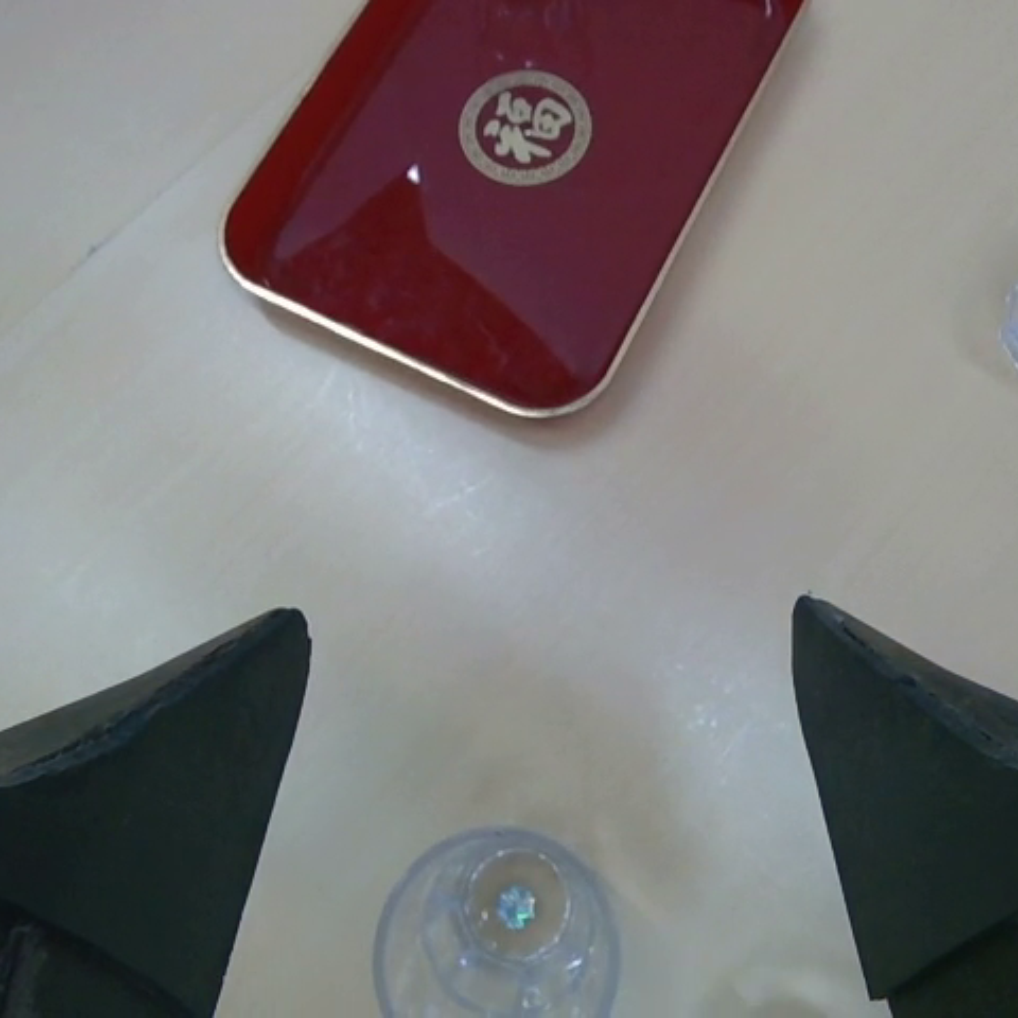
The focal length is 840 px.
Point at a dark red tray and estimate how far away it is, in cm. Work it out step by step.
Position in the image: (471, 202)
Edge pixels: (337, 48), (684, 227)
Apparent size = sqrt((684 - 337)^2 + (227 - 48)^2) = 390 px
Actual size: about 16.3 cm
Distance = focal length * actual size / apparent size = 840 * 16.3 / 390 = 35.1 cm
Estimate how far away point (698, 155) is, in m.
0.34
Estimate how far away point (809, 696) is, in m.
0.14
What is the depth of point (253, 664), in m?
0.12
